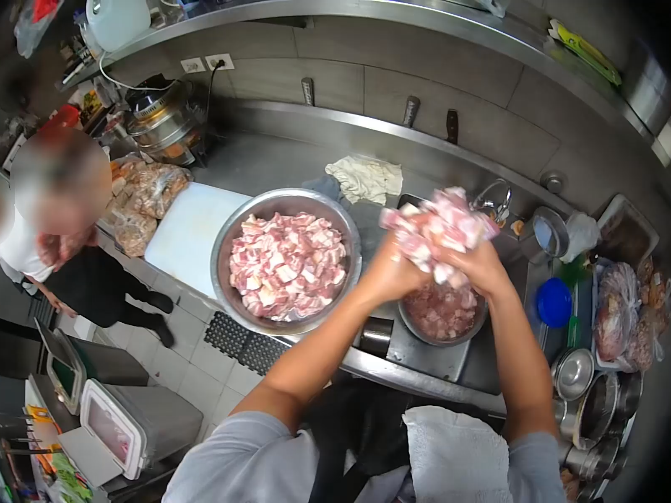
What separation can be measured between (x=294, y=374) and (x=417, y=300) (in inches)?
27.64

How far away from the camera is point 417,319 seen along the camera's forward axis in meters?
0.922

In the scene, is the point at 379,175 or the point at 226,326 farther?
the point at 226,326

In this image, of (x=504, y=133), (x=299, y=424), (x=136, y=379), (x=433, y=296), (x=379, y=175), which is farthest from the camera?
(x=136, y=379)

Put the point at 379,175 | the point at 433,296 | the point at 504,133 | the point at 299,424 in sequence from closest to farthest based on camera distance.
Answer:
the point at 299,424 < the point at 504,133 < the point at 379,175 < the point at 433,296

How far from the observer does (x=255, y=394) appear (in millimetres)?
342

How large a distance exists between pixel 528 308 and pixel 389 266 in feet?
2.160

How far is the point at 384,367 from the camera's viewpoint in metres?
0.620

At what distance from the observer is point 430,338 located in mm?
885

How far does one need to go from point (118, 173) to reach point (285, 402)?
998 millimetres

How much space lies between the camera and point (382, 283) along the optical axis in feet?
1.173

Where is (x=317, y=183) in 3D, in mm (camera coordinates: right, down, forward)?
(-56, -224, 833)

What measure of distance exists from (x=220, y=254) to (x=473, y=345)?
40.81 inches

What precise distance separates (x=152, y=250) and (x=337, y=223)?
0.670m

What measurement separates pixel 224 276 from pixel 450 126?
2.496ft

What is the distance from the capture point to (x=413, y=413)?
0.227 meters

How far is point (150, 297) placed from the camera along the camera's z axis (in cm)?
162.6

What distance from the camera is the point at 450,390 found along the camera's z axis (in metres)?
0.583

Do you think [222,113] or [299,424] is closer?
[299,424]

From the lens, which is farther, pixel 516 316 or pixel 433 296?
pixel 433 296

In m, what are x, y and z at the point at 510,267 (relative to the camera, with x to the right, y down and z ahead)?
(0.659, 0.057, 0.806)

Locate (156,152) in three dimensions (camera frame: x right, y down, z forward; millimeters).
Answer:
(-682, -389, 769)

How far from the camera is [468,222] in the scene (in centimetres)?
30.3
